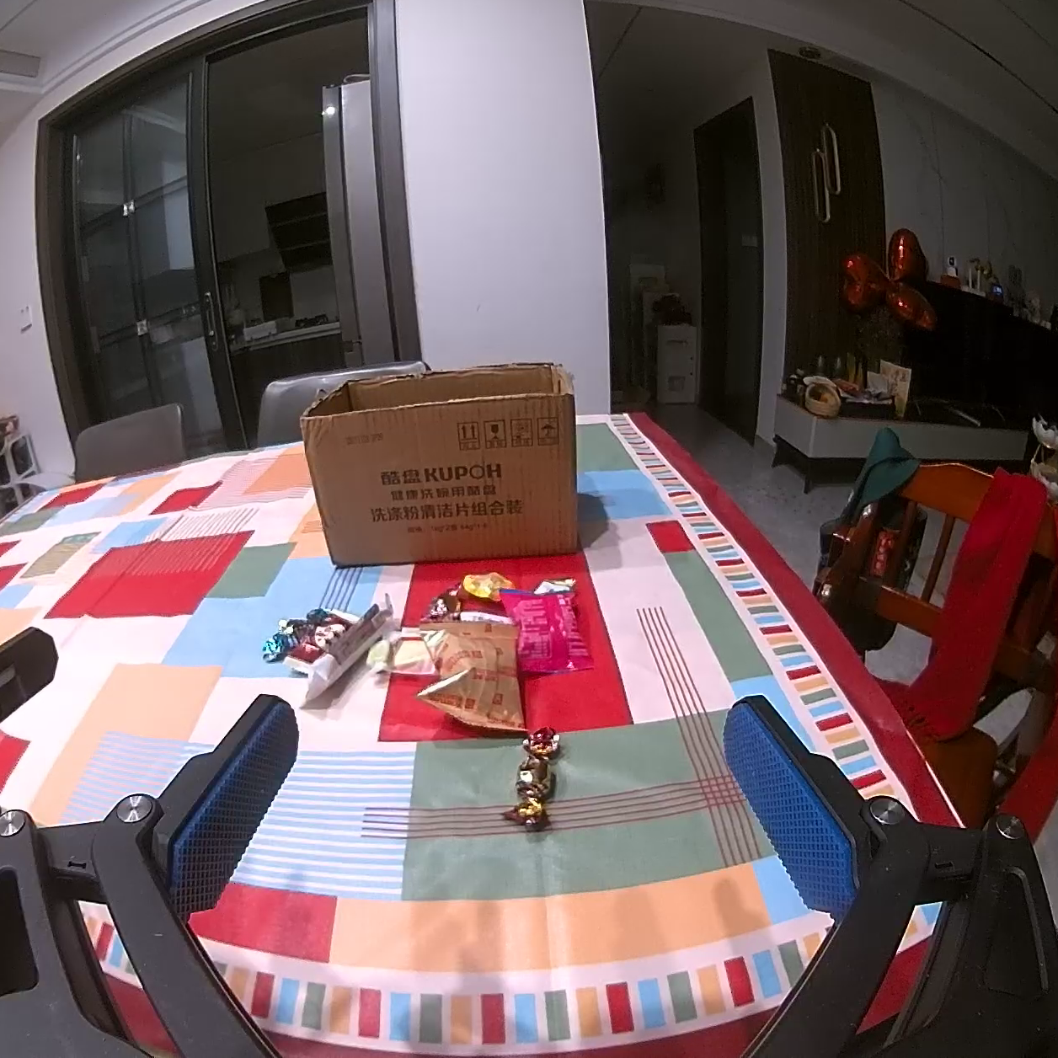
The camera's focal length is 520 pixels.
How much is the width of the brown cardboard box?
Answer: approx. 0.226 m
When you look at this picture and think about how far things are from the camera, which would you say is nearer, the pink packet or the brown cardboard box?
Answer: the pink packet
